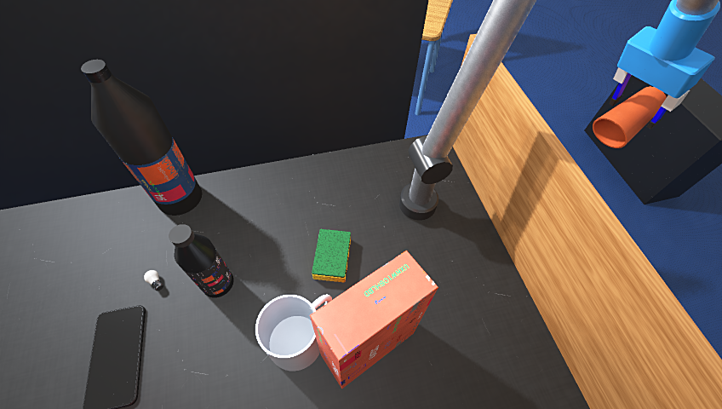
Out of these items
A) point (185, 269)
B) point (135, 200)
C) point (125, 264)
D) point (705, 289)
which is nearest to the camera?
point (185, 269)

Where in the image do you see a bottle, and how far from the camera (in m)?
(201, 262), 0.548 m

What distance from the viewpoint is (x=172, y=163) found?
0.65 meters

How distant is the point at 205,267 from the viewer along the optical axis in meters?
0.56

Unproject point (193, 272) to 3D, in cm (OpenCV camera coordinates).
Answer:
(-25.0, 10.1, 55.8)

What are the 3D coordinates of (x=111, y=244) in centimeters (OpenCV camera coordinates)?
(-46.8, 7.4, 70.2)

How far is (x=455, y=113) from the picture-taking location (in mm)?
543

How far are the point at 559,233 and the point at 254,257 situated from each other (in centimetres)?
51.6

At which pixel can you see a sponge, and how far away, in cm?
(331, 256), 66.9 cm

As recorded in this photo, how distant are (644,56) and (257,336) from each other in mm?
735

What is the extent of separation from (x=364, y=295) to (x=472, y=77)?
316 millimetres

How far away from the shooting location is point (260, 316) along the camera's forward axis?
0.54 m

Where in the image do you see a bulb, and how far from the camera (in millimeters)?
(153, 279), 645 millimeters

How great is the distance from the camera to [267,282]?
668 mm

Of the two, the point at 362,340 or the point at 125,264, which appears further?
the point at 125,264

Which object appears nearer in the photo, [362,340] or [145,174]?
[362,340]

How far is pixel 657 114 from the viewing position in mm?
667

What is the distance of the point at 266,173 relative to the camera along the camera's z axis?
0.80 m

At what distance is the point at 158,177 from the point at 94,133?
1.510 ft

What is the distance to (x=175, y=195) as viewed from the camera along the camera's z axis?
695 millimetres

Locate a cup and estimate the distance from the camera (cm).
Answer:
(628, 118), 69.2 cm
